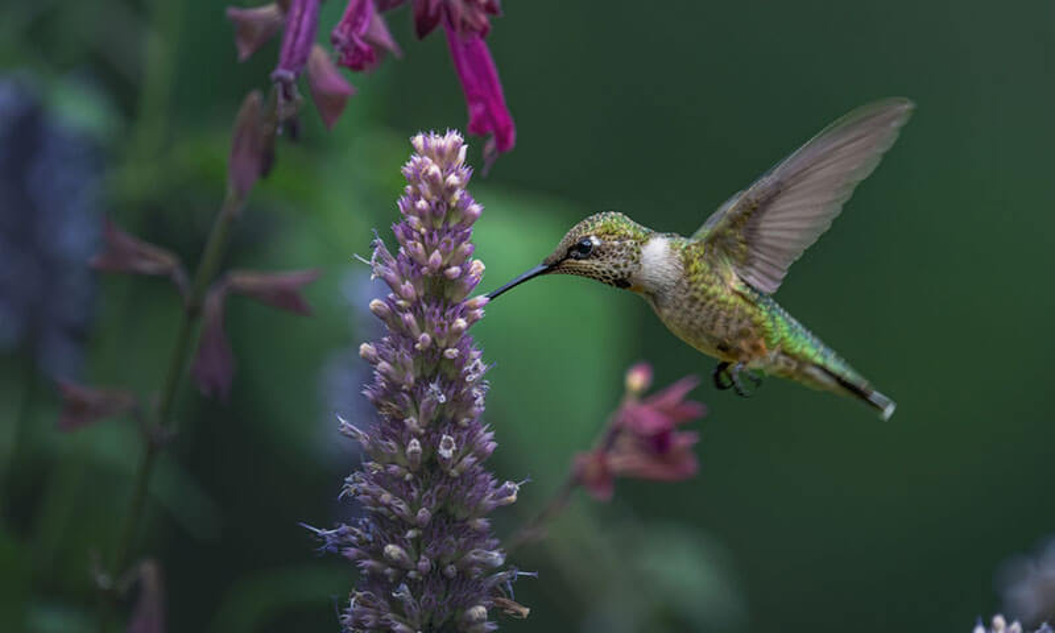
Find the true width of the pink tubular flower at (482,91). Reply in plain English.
Best guess: 0.007 meters.
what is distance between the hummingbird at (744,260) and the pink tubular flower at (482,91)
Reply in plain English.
It's about 0.079 meters.
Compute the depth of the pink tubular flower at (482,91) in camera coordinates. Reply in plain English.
That's 0.368 meters.
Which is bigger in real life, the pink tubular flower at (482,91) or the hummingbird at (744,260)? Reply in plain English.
The hummingbird is larger.
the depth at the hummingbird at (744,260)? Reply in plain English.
0.418 meters, roughly.
